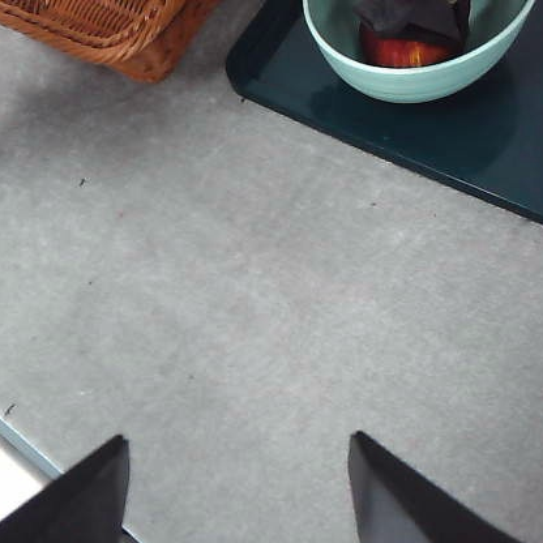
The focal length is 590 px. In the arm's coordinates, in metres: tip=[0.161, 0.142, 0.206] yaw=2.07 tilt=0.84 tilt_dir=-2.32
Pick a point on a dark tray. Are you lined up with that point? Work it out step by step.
Dark tray: at (542, 140)
Going straight down, the gripper lands at: (361, 520)
Error right in the image ≈ 0.111 m
Error up in the image ≈ 0.191 m
Image right, in the arm's axes = (cos(yaw), sin(yaw)) = (cos(2.07), sin(2.07)) = (-0.479, 0.878)
Image up, in the arm's axes = (-sin(yaw), cos(yaw)) = (-0.878, -0.479)
Move = error right × image right + error up × image up = 0.111 × (-0.479, 0.878) + 0.191 × (-0.878, -0.479) = (-0.221, 0.006) m
Goal = tip + move = (0.161, 0.142) + (-0.221, 0.006) = (-0.060, 0.148) m
Length of the move = √((-0.221)² + 0.006²) = 0.221 m
Lined up (within 0.02 m)? 0.221 ≥ 0.02, so no
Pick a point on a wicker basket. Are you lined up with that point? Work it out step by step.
Wicker basket: at (139, 38)
Going straight down, the gripper lands at: (361, 520)
Error right in the image ≈ -0.100 m
Error up in the image ≈ 0.264 m
Image right, in the arm's axes = (cos(yaw), sin(yaw)) = (cos(2.07), sin(2.07)) = (-0.479, 0.878)
Image up, in the arm's axes = (-sin(yaw), cos(yaw)) = (-0.878, -0.479)
Move = error right × image right + error up × image up = -0.100 × (-0.479, 0.878) + 0.264 × (-0.878, -0.479) = (-0.184, -0.214) m
Goal = tip + move = (0.161, 0.142) + (-0.184, -0.214) = (-0.023, -0.072) m
Length of the move = √((-0.184)² + (-0.214)²) = 0.282 m
Lined up (within 0.02 m)? 0.282 ≥ 0.02, so no
